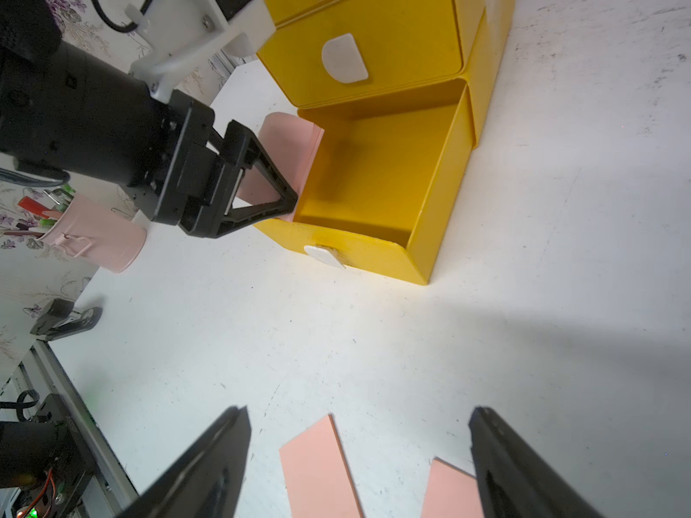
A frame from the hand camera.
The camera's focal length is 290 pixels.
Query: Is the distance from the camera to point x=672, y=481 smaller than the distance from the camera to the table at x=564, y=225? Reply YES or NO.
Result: YES
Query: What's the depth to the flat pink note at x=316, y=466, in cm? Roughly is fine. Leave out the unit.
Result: 22
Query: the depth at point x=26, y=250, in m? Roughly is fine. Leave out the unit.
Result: 0.55
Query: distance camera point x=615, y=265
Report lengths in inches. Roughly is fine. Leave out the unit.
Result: 7
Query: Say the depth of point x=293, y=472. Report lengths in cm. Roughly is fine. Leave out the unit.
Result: 22
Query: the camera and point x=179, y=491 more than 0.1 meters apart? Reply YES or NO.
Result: NO
